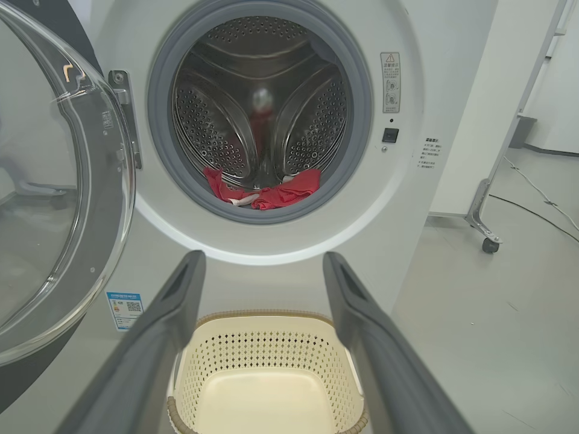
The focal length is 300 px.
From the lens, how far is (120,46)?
1.255 feet

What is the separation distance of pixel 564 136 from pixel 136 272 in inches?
140.42

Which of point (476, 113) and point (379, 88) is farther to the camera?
point (476, 113)

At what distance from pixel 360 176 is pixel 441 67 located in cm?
18.2

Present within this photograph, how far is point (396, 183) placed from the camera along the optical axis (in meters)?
0.486

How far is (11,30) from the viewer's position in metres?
0.223

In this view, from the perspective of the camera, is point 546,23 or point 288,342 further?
point 546,23

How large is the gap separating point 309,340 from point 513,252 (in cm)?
102.2

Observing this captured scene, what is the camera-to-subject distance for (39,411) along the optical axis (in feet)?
1.304

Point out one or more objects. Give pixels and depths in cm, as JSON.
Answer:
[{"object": "cream basket", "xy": [269, 338], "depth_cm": 56.6}, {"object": "washing machine", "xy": [414, 199], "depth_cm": 50.3}]

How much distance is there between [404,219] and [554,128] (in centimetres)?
311.4

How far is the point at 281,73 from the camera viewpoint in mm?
729

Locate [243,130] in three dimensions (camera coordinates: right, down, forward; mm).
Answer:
(-125, -233, 798)

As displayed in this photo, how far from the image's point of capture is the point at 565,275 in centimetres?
106.3

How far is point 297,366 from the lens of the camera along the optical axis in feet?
1.934

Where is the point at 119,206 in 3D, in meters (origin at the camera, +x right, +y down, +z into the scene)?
(-0.185, -0.012, 0.307)

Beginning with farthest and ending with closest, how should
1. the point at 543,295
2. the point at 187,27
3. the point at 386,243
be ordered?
the point at 543,295 > the point at 386,243 > the point at 187,27

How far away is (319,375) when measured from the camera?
0.575 metres
